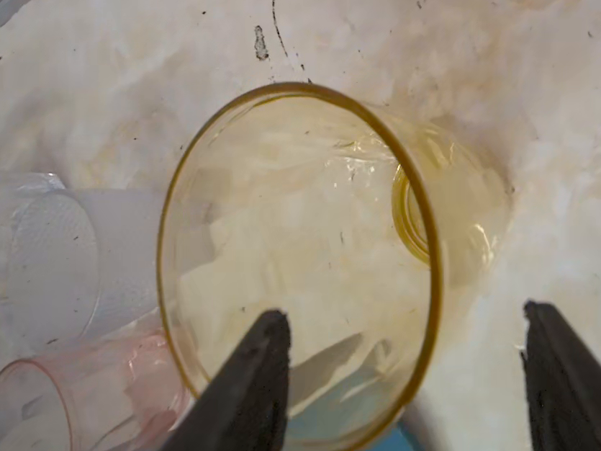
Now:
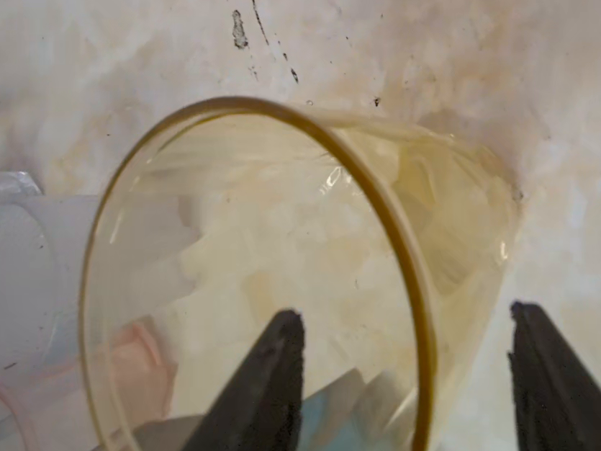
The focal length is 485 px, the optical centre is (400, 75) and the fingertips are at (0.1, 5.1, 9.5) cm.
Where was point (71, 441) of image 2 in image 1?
[106, 412]
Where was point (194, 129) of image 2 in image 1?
[253, 111]
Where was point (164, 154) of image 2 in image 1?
[222, 137]
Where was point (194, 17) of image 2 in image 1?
[219, 32]
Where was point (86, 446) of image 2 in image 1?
[121, 415]
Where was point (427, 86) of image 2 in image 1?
[430, 93]
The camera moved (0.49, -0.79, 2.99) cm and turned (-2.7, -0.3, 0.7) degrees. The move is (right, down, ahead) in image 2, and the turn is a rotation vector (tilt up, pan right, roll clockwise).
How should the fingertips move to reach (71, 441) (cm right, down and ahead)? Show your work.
Same point in image 1: (106, 412)
Lens distortion: small
Without the rotation = (106, 412) rotated by (2.7, 0.3, -0.7) degrees = (122, 382)
Shift in y = 382 − 441 = -59 px
Pixels from centre = 382 − 75 = 307 px
Depth = (focal length × move down − pixels from centre × move ahead) ÷ shift = (485 × (-0.79) − 307 × 2.99) ÷ (-59) = (-383.15 − 917.93) ÷ (-59) = -1301.08 ÷ (-59) = 22.1 cm
Right of the camera ≈ -15.1 cm
Down from the camera ≈ 15.7 cm
From the fingertips = (right, down, depth) − fingertips = (-15.1, 15.7, 22.1) − (0.1, 5.1, 9.5) = (-15.2, 10.6, 12.6) cm
If I closed now, would that point be between the fingertips? no
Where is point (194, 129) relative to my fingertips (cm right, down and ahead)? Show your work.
Same point in image 1: (253, 111)
Lens distortion: small
Without the rotation = (253, 111) rotated by (2.7, 0.3, -0.7) degrees = (256, 90)
Shift in x = 256 − 194 = 62 px
Pixels from centre = 256 − 400 = -144 px
Depth = (focal length × move right − pixels from centre × move ahead) ÷ shift = (485 × 0.49 − (-144) × 2.99) ÷ 62 = (237.65 − (-430.56)) ÷ 62 = 668.21 ÷ 62 = 10.8 cm
Right of the camera = (x − centre x) × depth ÷ focal length = (194 − 400) × 10.8 ÷ 485 = -4.6 cm
Down from the camera = (y − centre y) × depth ÷ focal length = (129 − 75) × 10.8 ÷ 485 = 1.2 cm
From the fingertips = (right, down, depth) − fingertips = (-4.6, 1.2, 10.8) − (0.1, 5.1, 9.5) = (-4.7, -3.9, 1.3) cm
If I closed now, would that point be between the fingertips? no
